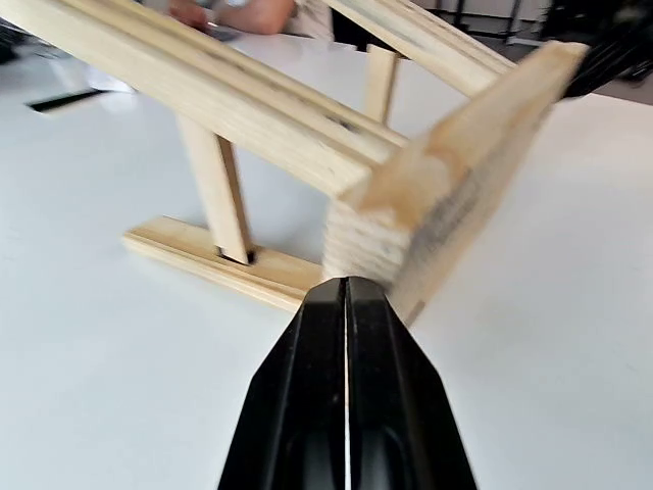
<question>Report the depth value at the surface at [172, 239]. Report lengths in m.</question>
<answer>Its depth is about 0.246 m.</answer>
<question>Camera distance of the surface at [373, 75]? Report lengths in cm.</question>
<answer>26.2 cm or so.</answer>
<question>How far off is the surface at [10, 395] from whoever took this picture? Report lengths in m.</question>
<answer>Somewhere near 0.173 m.</answer>
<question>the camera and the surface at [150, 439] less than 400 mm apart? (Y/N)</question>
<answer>Y</answer>
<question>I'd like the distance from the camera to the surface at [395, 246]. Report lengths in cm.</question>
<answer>Close to 8.7 cm.</answer>
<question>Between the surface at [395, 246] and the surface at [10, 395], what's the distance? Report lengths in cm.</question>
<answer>My estimate is 23.4 cm.</answer>
